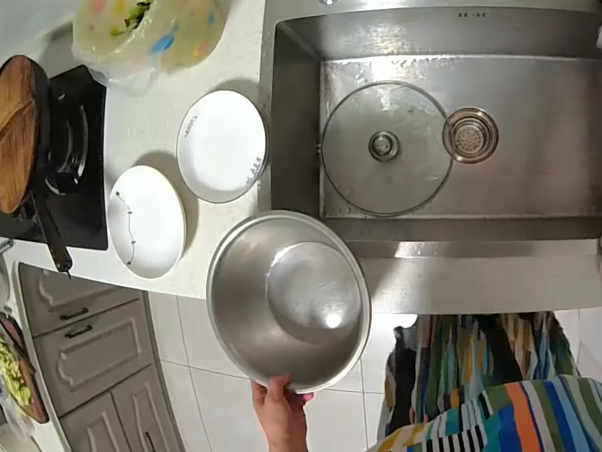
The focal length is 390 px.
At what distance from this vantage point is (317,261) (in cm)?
59.0

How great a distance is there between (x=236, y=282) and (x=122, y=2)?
51.0cm

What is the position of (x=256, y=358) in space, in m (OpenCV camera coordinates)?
(-0.070, 0.190, 0.545)

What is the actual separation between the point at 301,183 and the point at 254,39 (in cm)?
30.0

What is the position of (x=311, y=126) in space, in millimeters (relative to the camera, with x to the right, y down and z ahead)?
(19, -203, 791)

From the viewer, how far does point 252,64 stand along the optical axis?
0.614m

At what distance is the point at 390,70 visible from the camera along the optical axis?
29.08 inches

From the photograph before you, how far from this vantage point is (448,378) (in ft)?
1.654

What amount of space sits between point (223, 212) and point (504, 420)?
52.8cm

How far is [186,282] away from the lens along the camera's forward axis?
718 millimetres

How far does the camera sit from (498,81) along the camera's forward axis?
0.720 meters

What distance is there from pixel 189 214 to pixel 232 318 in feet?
0.694

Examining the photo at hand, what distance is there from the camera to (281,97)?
802 mm

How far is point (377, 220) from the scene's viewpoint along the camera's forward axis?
78.9 cm

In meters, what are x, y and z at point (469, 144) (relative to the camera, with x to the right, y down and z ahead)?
(0.347, -0.169, 0.753)

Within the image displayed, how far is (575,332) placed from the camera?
3.795 feet
